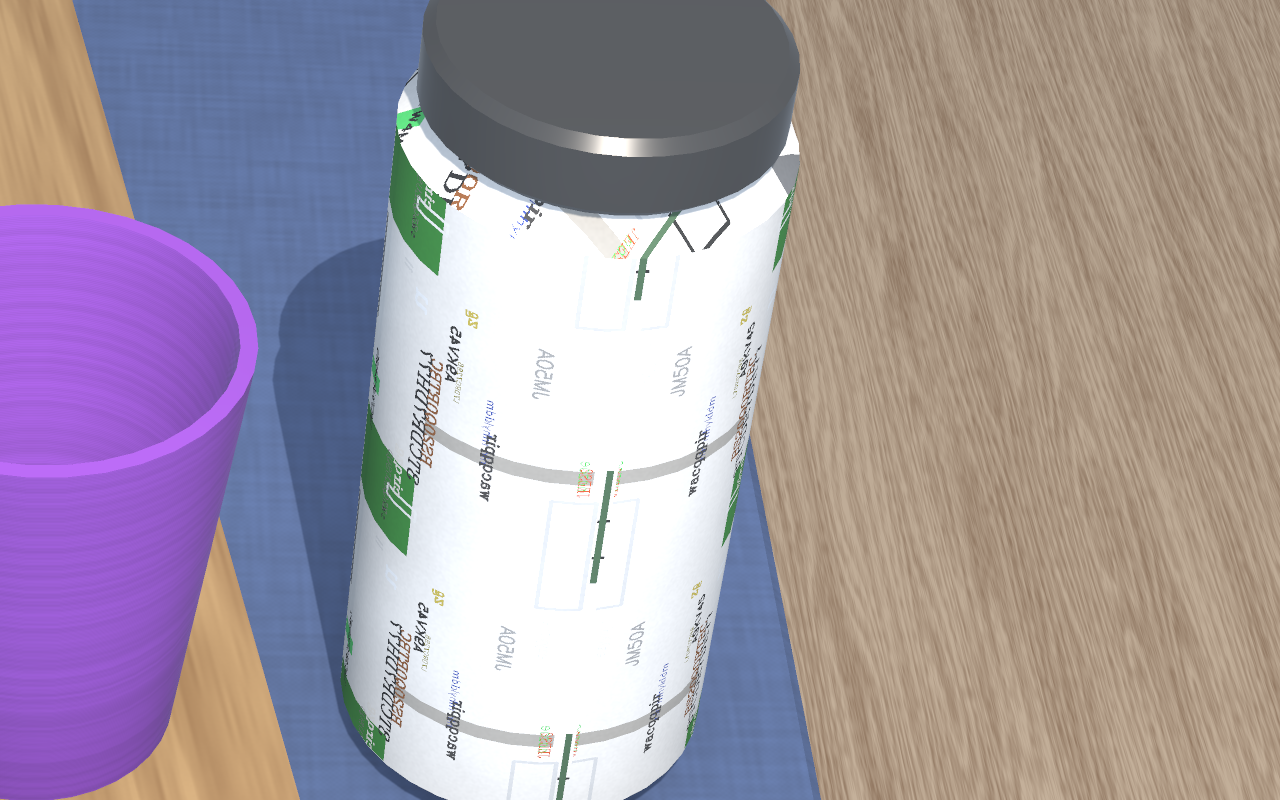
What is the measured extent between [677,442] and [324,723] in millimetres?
108

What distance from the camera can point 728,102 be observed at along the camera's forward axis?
0.595 metres

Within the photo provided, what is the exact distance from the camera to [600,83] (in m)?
0.594

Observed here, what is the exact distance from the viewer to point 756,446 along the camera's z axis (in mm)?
2155

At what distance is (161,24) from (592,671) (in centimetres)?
26.4

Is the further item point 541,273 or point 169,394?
point 169,394

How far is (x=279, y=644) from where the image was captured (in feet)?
2.323

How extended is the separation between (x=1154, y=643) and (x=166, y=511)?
4.892 feet

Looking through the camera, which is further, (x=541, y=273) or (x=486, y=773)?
(x=486, y=773)

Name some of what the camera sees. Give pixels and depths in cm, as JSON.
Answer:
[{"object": "jar", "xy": [564, 386], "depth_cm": 61.0}]

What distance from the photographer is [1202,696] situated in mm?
2040

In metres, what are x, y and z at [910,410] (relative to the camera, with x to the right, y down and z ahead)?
(0.158, 0.006, 2.197)

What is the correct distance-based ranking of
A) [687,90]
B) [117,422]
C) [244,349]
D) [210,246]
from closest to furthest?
[687,90], [244,349], [117,422], [210,246]

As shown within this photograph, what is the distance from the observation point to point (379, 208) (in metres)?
0.815

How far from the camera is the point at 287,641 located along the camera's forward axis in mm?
709

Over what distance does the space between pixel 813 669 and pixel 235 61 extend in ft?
3.948

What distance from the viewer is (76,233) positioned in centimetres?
66.1

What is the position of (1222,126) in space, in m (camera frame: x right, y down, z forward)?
(0.380, -0.179, 2.461)
